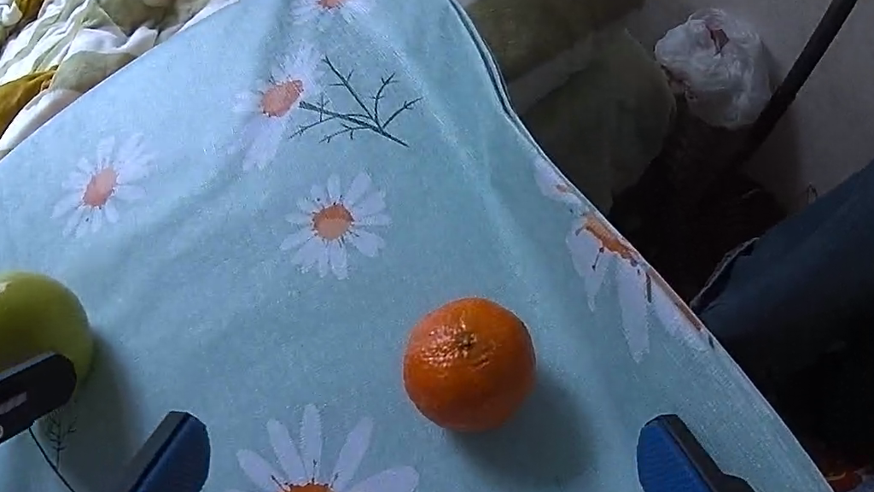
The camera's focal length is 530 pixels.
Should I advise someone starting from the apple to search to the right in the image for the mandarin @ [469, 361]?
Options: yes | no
yes
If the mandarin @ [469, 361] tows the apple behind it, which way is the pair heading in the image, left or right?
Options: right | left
right
